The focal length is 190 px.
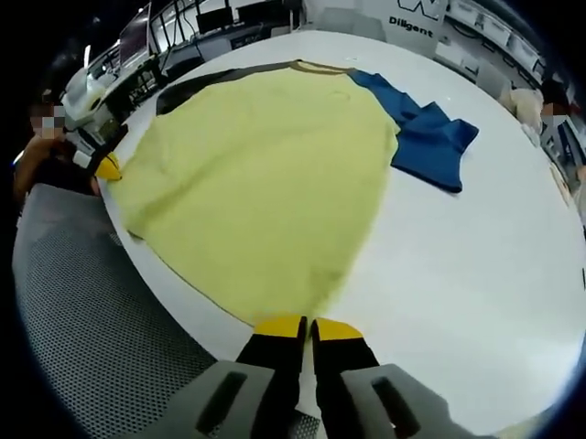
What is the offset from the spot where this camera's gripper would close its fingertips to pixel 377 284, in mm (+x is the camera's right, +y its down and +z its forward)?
(43, -14, 3)

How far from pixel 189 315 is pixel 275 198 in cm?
12.2

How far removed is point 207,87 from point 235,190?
0.274 meters

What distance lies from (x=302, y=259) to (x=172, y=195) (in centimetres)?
15.2

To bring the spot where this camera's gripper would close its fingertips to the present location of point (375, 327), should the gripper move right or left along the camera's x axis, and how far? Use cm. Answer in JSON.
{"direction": "right", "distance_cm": 4.0}

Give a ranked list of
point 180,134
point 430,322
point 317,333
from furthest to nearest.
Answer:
point 180,134
point 430,322
point 317,333

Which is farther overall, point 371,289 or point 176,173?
point 176,173

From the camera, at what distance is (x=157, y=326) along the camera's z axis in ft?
0.376

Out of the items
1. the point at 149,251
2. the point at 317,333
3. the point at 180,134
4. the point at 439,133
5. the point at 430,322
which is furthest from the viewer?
the point at 180,134

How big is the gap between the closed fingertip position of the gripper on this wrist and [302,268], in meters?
0.031

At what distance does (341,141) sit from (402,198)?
0.087 meters

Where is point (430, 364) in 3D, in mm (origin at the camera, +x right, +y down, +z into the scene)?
(101, 108, 100)

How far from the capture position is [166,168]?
185 millimetres

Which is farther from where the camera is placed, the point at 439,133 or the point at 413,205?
the point at 439,133

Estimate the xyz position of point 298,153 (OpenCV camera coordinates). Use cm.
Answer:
(-0.5, -7.5, 18.1)

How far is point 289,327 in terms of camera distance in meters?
0.091

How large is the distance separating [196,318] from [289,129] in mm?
210

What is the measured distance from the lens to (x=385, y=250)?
0.141 m

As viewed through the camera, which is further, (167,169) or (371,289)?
(167,169)

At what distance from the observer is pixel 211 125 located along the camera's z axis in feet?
0.693

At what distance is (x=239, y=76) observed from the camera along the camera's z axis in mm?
285

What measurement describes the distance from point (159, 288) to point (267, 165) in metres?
0.155

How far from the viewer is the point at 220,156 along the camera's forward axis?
0.184 meters

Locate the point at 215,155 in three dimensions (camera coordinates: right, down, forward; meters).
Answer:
(-0.097, -0.082, 0.186)

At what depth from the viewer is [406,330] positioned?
0.377 feet

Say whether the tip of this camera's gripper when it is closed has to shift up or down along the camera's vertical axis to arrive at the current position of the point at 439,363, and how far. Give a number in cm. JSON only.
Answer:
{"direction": "down", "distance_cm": 5.5}

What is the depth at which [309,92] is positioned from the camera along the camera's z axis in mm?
236
